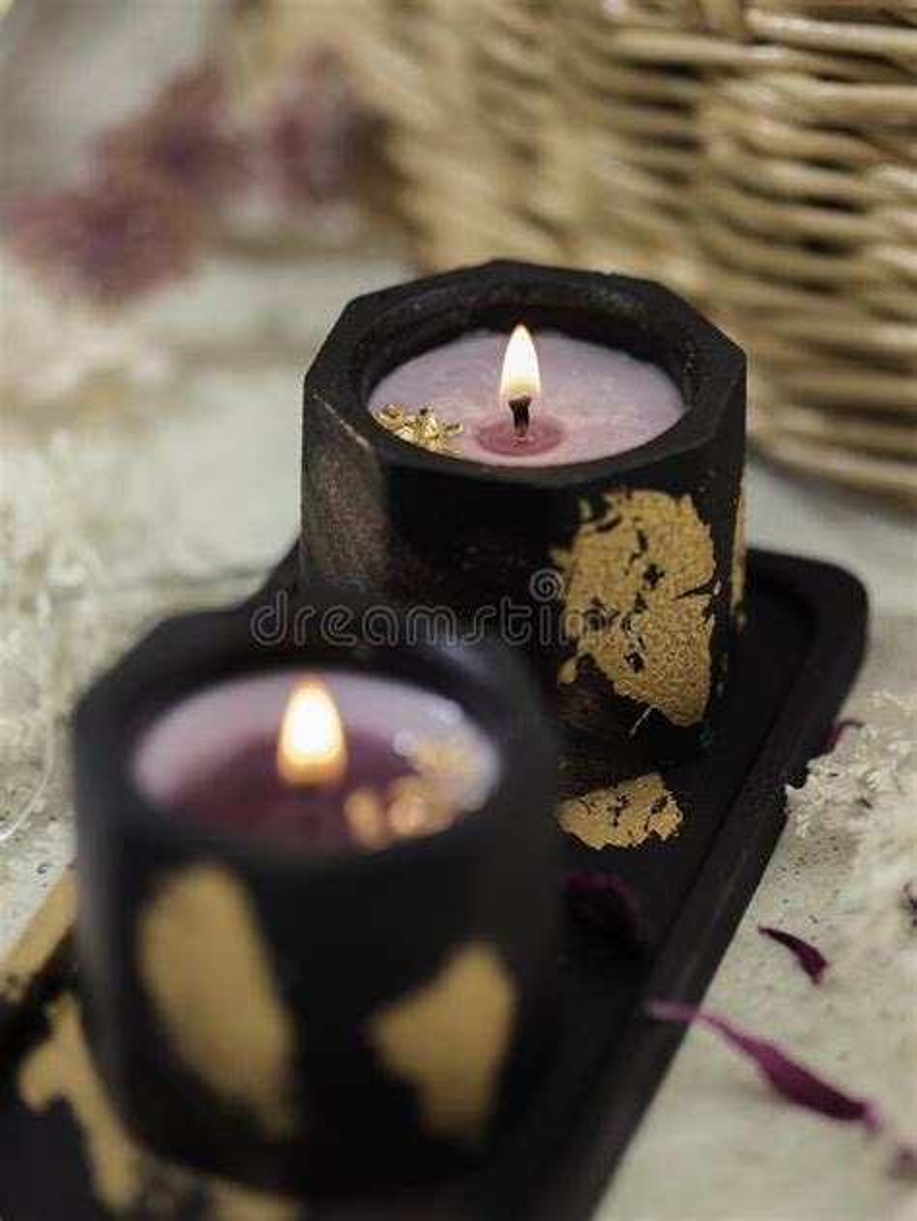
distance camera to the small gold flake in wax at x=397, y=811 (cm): 48.6
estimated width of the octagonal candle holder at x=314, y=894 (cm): 7.1
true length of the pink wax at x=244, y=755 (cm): 5.6
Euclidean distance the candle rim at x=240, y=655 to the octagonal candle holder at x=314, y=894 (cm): 6.1
